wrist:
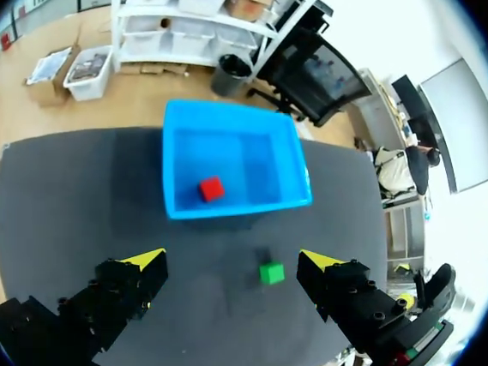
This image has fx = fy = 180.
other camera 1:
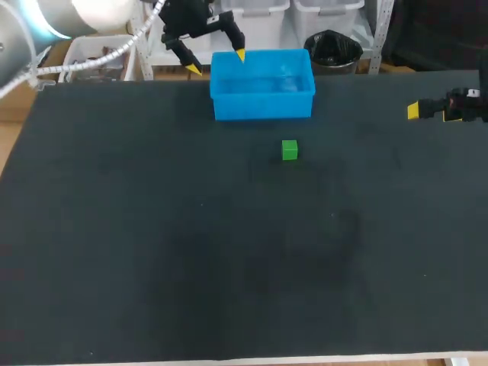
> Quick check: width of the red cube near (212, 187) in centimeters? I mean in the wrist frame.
3.3 centimetres
